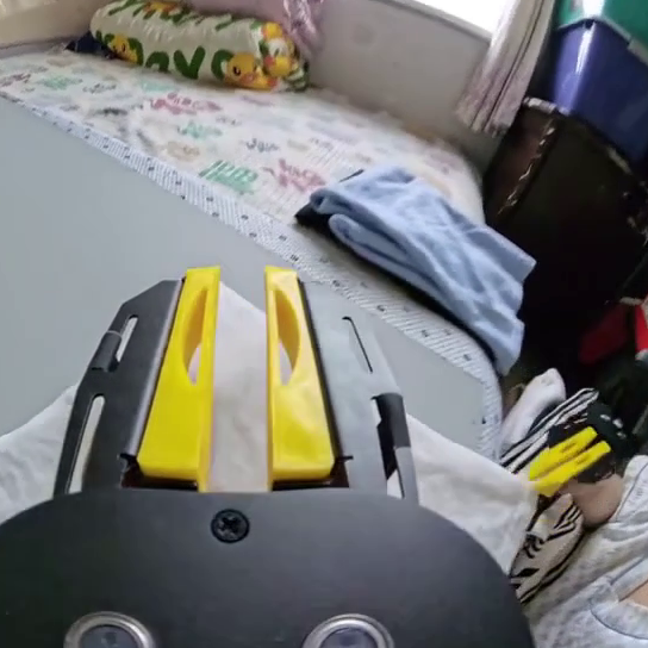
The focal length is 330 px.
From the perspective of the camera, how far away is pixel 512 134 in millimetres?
1528

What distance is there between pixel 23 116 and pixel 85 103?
25.2 cm

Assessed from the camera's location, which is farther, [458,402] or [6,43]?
[6,43]

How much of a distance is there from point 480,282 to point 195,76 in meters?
1.549

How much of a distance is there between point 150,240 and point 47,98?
3.277 feet

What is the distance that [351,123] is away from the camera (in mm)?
1383

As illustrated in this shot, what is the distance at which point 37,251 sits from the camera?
34.5cm

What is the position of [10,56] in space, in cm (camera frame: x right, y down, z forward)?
(-198.8, -172.8, 102.7)

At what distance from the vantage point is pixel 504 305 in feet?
2.295

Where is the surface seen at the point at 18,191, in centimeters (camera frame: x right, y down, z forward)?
(-54.4, -22.5, 39.6)

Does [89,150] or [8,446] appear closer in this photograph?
[8,446]

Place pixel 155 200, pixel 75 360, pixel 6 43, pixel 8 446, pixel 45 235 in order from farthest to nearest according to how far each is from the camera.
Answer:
pixel 6 43 → pixel 155 200 → pixel 45 235 → pixel 75 360 → pixel 8 446

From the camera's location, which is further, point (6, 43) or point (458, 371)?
point (6, 43)

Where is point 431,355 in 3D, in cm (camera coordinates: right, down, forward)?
(16.5, 5.0, 50.9)

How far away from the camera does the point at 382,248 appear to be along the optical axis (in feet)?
1.991

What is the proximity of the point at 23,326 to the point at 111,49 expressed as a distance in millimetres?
2030

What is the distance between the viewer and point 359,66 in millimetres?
1711

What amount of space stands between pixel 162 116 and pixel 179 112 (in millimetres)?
77

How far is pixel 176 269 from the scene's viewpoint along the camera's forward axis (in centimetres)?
43.0

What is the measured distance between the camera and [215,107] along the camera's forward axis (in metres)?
0.976

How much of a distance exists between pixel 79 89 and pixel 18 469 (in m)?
1.372

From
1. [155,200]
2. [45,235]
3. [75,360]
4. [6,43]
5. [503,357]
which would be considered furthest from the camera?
[6,43]

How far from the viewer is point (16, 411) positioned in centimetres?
22.9
